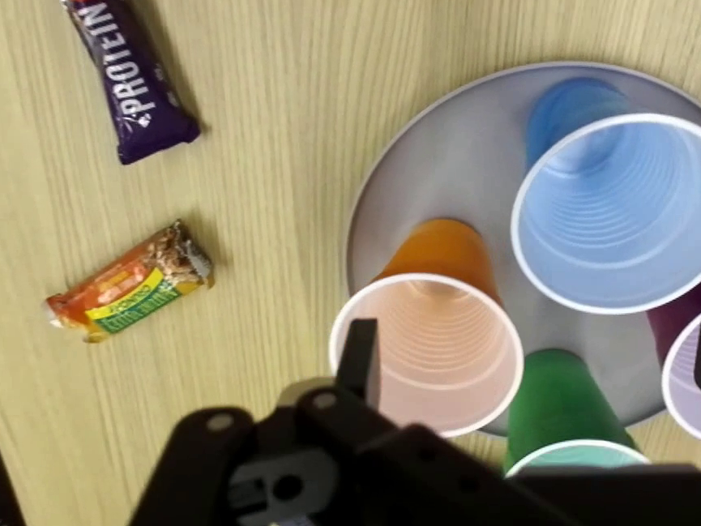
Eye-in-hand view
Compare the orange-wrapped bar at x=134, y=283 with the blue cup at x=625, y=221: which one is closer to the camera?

The blue cup.

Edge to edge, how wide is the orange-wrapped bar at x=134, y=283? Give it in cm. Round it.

4 centimetres.

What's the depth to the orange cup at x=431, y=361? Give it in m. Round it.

0.33 metres.

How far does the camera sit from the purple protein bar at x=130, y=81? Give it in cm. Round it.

32 centimetres.

